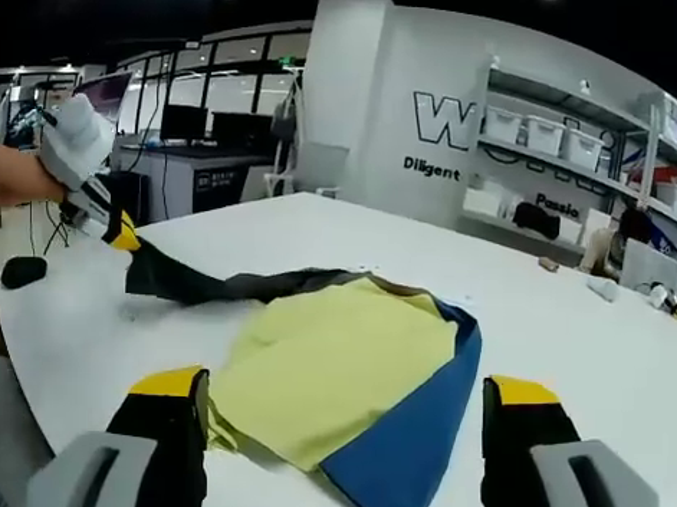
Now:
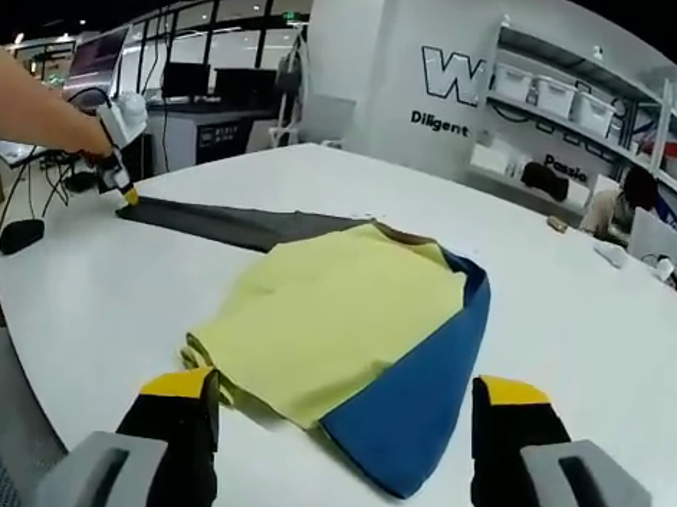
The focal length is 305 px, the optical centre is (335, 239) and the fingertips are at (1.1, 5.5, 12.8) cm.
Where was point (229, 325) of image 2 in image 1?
[232, 375]
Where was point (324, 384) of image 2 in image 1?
[323, 430]
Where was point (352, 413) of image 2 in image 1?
[350, 456]
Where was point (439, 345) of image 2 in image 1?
[431, 392]
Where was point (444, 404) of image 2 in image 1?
[437, 447]
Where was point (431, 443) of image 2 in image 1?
[425, 482]
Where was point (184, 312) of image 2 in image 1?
[188, 357]
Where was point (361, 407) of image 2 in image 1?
[359, 450]
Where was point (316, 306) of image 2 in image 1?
[315, 358]
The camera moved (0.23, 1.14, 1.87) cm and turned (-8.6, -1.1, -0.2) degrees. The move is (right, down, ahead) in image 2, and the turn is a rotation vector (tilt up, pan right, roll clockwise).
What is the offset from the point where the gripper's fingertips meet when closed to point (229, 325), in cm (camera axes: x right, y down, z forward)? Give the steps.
In image 1: (232, 375)
Lens distortion: too large to triangulate
Estimated depth ≈ 24.4 cm
Right of the camera ≈ -9.2 cm
Down from the camera ≈ 7.4 cm
From the fingertips = (right, down, depth) - fingertips = (-9.2, 7.4, 24.4) - (1.1, 5.5, 12.8) = (-10.3, 1.9, 11.6) cm
Between the fingers? no
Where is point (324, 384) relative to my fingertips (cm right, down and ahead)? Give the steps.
In image 1: (323, 430)
Lens distortion: too large to triangulate
Estimated depth ≈ 21.8 cm
Right of the camera ≈ -0.9 cm
Down from the camera ≈ 11.3 cm
From the fingertips = (right, down, depth) - fingertips = (-0.9, 11.3, 21.8) - (1.1, 5.5, 12.8) = (-2.0, 5.8, 9.0) cm
Between the fingers? no
